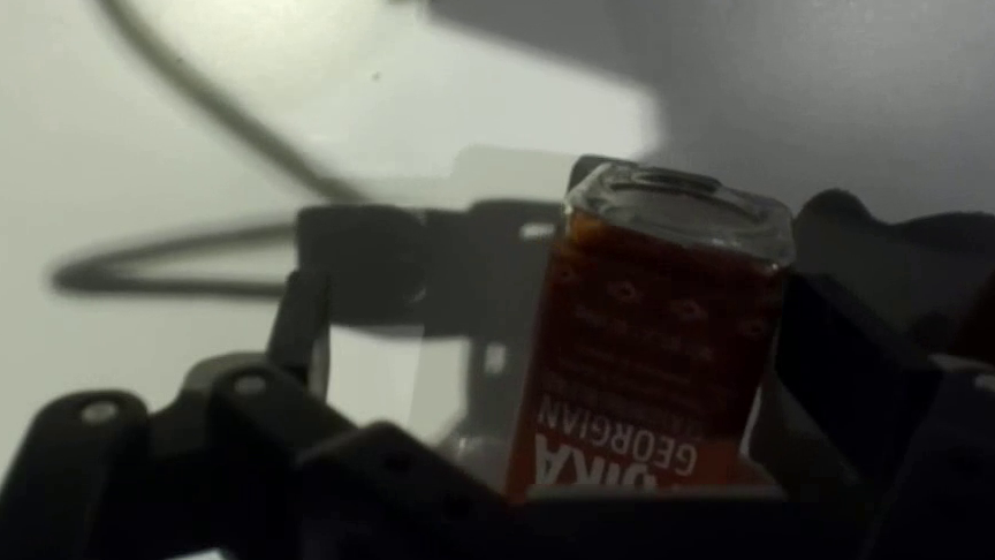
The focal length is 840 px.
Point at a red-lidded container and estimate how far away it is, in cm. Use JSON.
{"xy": [674, 247], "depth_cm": 15.5}
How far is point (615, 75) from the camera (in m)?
0.19
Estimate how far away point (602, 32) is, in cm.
18.7
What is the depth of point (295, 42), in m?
0.19
